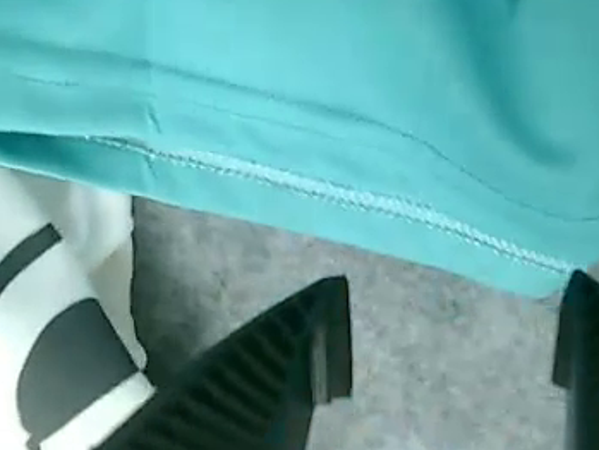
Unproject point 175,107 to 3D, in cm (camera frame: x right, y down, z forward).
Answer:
(-2.9, -2.7, 18.4)

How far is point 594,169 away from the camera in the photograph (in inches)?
7.10

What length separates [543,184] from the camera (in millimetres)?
183

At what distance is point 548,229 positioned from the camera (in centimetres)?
19.3

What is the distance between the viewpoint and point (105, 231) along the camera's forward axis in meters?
0.196

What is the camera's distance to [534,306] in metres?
0.212

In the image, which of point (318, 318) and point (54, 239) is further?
point (54, 239)

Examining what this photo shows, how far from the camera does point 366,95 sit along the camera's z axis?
0.180 m

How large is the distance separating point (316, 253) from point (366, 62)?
0.058 m

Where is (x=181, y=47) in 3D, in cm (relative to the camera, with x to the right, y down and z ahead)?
(-2.7, -4.1, 17.9)

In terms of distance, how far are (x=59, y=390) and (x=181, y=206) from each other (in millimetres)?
56

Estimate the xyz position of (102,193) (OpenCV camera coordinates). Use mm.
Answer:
(-47, -8, 195)

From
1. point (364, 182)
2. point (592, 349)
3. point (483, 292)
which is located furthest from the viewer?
point (483, 292)

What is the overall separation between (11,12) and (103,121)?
3.0 cm

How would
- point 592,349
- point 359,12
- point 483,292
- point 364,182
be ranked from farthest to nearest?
1. point 483,292
2. point 364,182
3. point 359,12
4. point 592,349

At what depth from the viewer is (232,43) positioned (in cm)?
17.8

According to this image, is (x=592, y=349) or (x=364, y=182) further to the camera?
(x=364, y=182)

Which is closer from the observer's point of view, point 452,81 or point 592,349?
point 592,349

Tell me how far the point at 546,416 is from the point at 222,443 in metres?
0.157

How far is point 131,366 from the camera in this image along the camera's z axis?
0.616 ft

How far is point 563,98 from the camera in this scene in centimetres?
17.4

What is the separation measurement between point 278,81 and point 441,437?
0.397 feet
